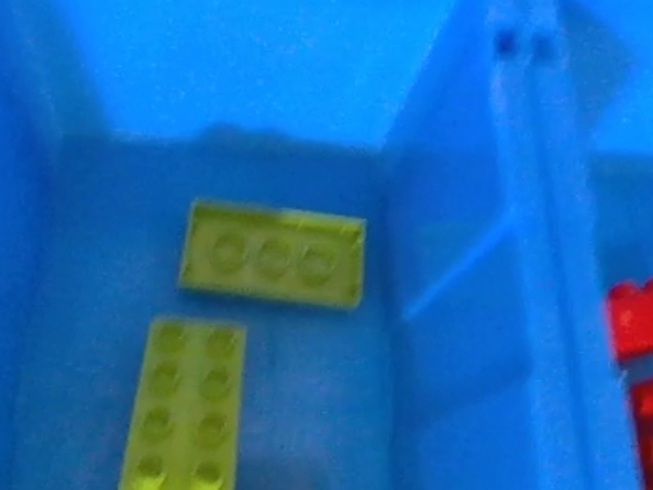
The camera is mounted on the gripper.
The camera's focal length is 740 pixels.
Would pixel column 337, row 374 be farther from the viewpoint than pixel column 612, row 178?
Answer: no
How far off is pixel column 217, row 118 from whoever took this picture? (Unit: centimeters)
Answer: Roughly 27.4 centimeters.
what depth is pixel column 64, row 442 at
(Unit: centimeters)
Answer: I'd estimate 24.0 centimeters.
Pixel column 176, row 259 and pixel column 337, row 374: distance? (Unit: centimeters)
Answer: Around 7.3 centimeters.
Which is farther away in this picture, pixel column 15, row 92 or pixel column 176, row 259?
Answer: Pixel column 176, row 259 sits farther back.
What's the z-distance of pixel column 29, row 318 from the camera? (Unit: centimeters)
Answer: 25.2 centimeters.
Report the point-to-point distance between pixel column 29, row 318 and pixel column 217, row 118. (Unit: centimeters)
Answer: It's about 9.8 centimeters.
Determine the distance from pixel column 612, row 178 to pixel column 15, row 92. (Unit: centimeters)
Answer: Around 23.8 centimeters.
